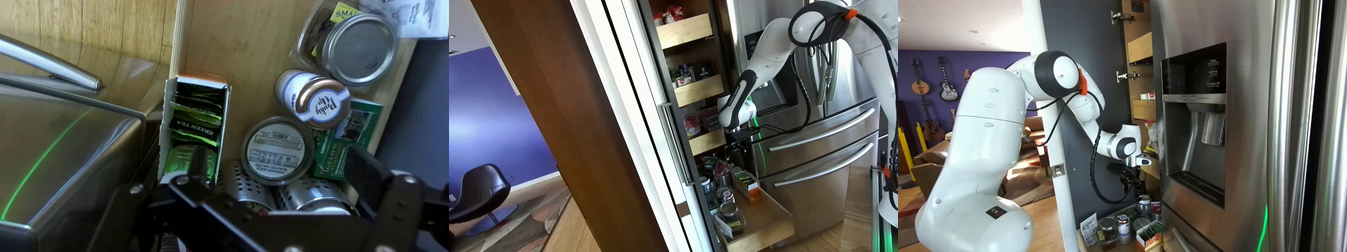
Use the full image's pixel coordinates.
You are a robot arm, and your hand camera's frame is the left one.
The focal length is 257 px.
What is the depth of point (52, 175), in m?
0.209
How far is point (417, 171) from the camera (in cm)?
34.4
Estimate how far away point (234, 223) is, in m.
0.082
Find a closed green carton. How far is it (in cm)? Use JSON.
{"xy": [336, 151], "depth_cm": 40.3}
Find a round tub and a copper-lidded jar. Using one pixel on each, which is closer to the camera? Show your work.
Round tub: pixel (276, 151), depth ≈ 41.9 cm
Copper-lidded jar: pixel (326, 105), depth ≈ 32.1 cm
Depths: 32.1 < 41.9
Closer to the camera: copper-lidded jar
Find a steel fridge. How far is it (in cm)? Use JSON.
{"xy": [70, 158], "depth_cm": 23.7}
